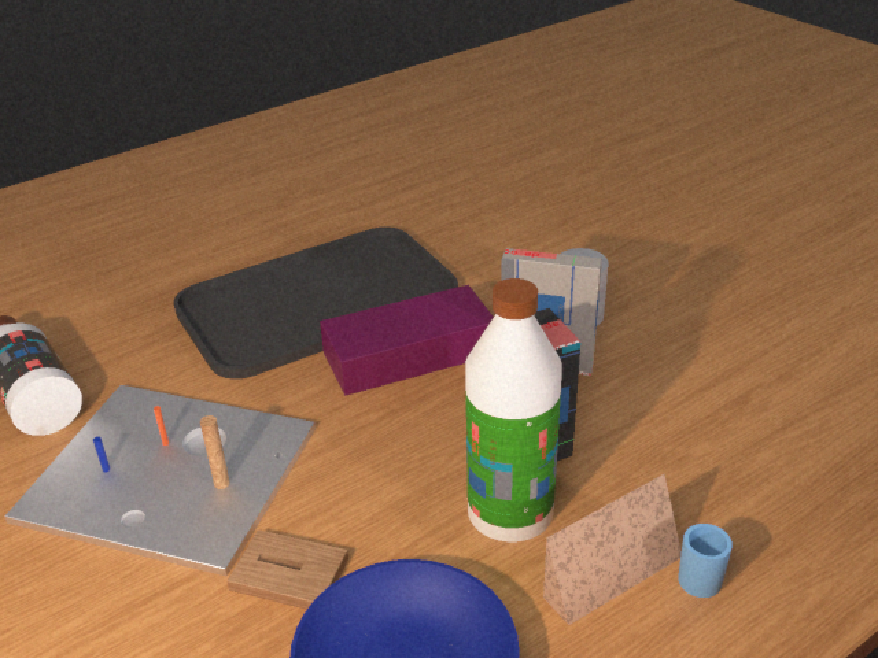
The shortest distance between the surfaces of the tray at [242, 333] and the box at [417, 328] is 0.005 m.
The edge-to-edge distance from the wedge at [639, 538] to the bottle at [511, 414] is 0.048 m.
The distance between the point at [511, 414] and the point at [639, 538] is 0.136 m.
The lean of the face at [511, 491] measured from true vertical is 0 degrees.
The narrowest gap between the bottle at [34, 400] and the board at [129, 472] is 0.013 m.
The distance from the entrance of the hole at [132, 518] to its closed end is 0.003 m.
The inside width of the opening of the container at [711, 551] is 0.026 m.
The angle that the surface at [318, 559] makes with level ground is 0 degrees.
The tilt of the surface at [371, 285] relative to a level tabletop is 0 degrees.
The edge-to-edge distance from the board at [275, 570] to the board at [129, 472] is 0.007 m.
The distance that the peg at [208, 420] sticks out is 0.067 m.
